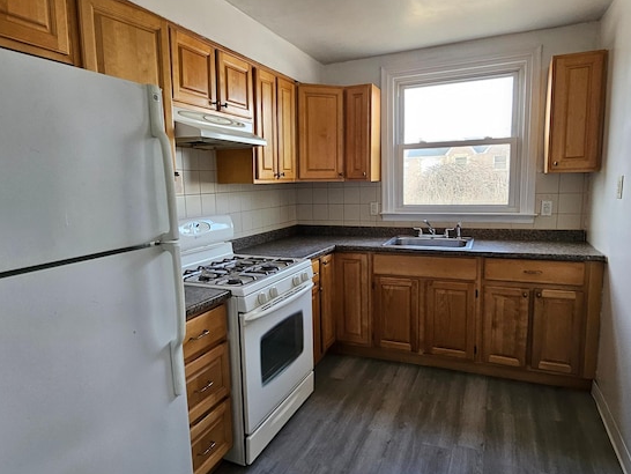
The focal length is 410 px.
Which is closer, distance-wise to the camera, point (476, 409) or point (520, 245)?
point (476, 409)

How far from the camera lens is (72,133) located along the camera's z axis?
99 cm

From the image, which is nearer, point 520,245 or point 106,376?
point 106,376

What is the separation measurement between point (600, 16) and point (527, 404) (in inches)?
101

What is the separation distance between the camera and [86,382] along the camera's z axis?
1.04m

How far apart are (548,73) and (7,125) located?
3211 mm

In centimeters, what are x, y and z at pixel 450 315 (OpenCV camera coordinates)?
(95, 55, 288)

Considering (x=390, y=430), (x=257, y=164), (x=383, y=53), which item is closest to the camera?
(x=390, y=430)

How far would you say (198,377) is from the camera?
1.70 m

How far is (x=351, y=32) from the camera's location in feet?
9.52

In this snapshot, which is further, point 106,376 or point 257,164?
point 257,164

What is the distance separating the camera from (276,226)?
11.4 ft

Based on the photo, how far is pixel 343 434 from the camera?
87.7 inches

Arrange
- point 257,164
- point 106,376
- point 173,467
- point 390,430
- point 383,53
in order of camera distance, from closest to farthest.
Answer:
point 106,376 < point 173,467 < point 390,430 < point 257,164 < point 383,53

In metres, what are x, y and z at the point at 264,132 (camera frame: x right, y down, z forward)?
(-0.35, -0.70, 2.72)

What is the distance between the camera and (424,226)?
3.43m

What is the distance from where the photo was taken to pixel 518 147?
3.13 meters

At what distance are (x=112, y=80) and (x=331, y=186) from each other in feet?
8.81

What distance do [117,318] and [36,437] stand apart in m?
0.32

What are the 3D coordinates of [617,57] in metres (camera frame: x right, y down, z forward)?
(1.73, -1.03, 2.36)

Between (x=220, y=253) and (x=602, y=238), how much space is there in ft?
7.83

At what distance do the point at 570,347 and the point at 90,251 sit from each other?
278 cm

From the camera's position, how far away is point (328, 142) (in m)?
3.23
